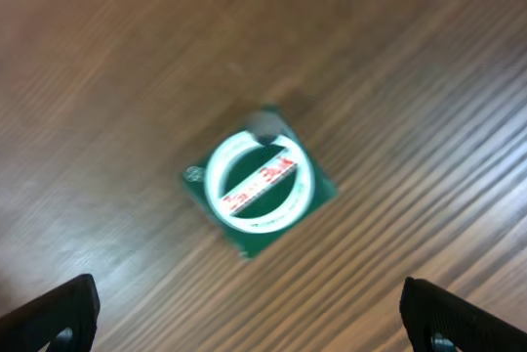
finger-to-green Zam-Buk box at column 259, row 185 gap:
0.081m
